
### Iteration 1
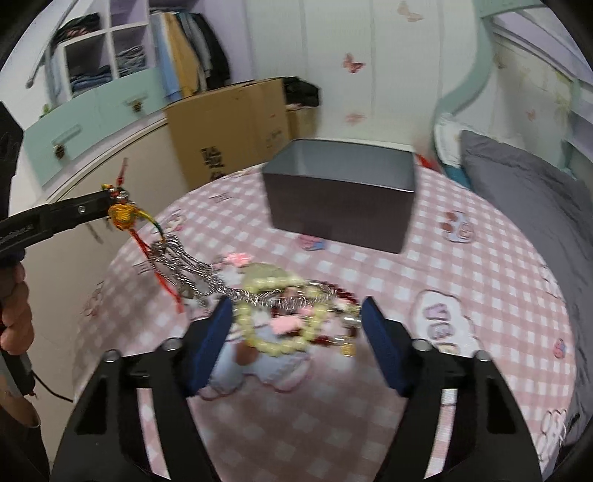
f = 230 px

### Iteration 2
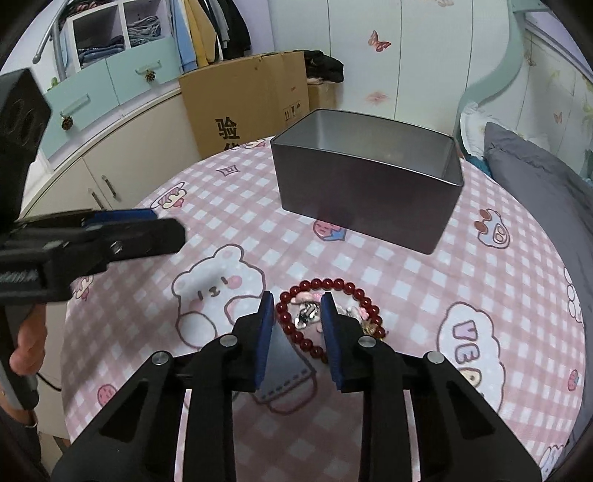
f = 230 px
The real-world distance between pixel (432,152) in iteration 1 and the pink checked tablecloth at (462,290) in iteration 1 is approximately 49.0 in.
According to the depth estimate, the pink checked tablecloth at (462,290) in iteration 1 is 6.2 in from the camera.
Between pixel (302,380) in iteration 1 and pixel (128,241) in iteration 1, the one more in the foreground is pixel (302,380) in iteration 1.
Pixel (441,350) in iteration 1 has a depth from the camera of 5.0 in.
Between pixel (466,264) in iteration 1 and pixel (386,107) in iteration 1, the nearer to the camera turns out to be pixel (466,264) in iteration 1.
